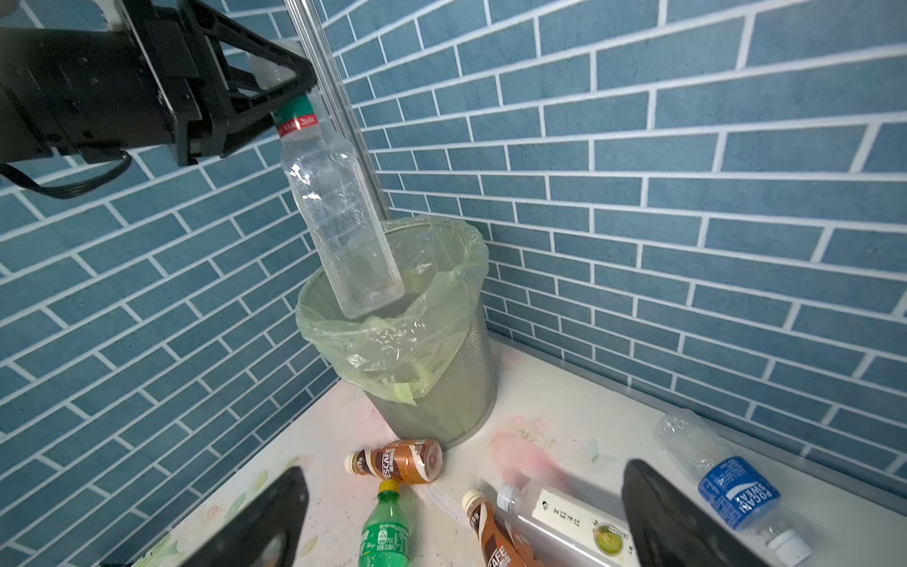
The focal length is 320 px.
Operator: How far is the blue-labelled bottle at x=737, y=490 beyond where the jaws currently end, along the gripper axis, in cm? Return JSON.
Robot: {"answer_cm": 15.9}
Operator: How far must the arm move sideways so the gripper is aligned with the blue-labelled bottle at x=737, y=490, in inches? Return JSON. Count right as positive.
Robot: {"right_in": 12.1}
